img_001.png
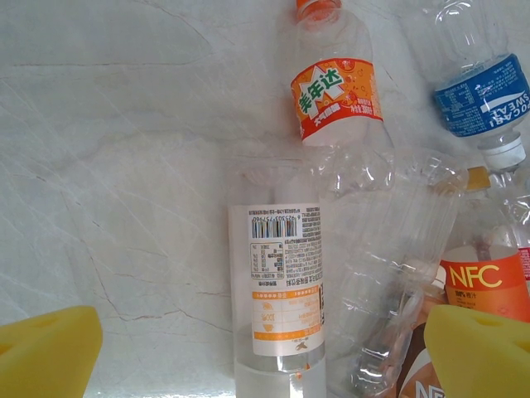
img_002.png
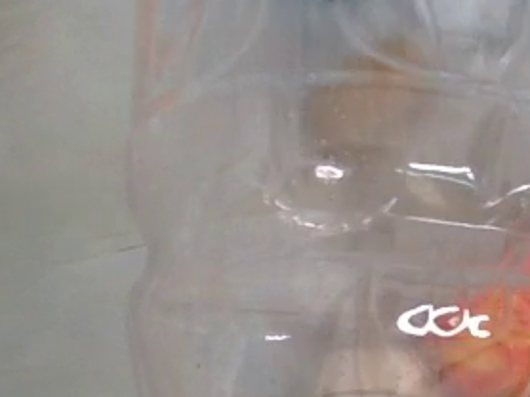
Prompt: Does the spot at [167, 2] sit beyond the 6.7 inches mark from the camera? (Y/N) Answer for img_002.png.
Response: Y

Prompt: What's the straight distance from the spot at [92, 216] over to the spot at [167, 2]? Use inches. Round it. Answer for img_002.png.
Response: 3 inches

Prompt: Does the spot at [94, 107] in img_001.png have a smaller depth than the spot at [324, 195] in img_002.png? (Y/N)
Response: Y

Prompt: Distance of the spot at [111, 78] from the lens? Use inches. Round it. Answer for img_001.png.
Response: 8 inches

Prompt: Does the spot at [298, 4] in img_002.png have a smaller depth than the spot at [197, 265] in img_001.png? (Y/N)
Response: N

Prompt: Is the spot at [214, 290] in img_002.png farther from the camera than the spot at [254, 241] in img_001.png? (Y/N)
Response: Y

